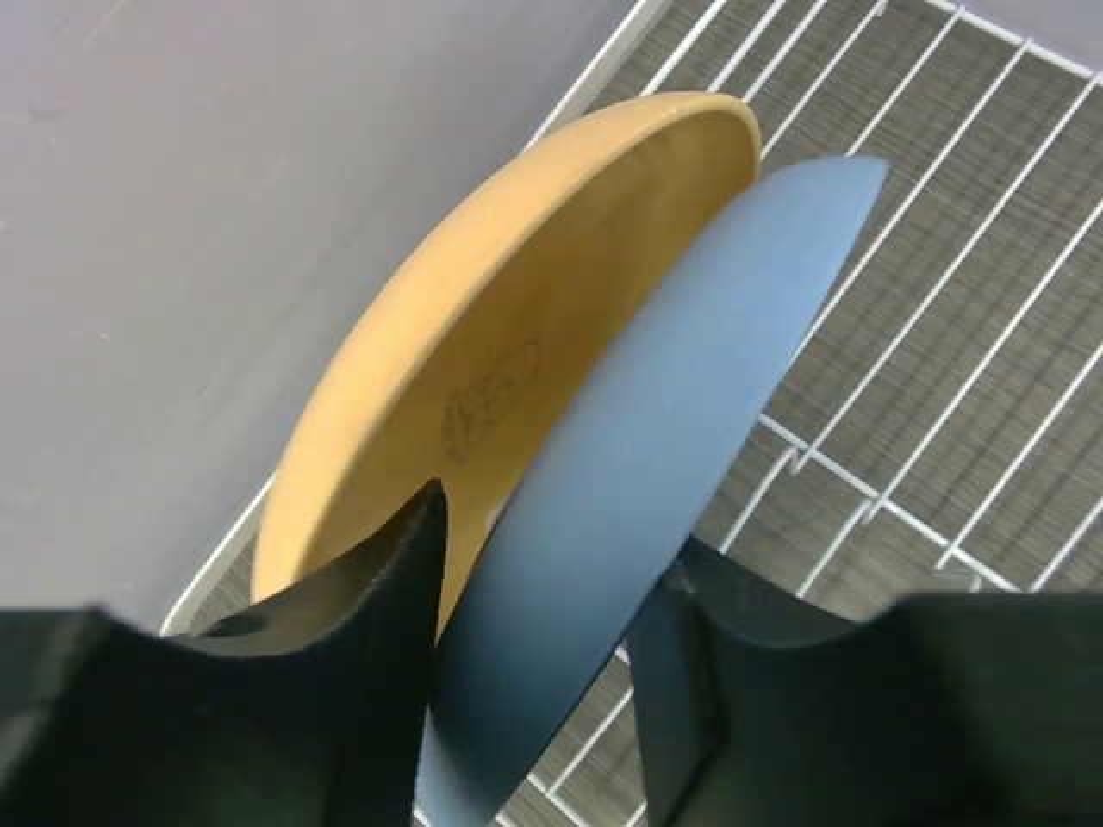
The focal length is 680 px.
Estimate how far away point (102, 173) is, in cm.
19.3
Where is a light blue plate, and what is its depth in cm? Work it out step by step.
Location: (604, 512)
Opposite edges: (556, 429), (697, 518)
Span in pixels = √((697 - 556)² + (518 - 429)²) = 167 px
Physical span ≈ 2.5 cm
Distance from the camera = focal length × physical span / span in pixels = 680 × 2.5 / 167 = 10.2 cm
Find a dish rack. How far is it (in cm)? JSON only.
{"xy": [924, 452], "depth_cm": 27.4}
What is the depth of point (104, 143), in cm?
18.8
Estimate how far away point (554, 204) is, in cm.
11.0
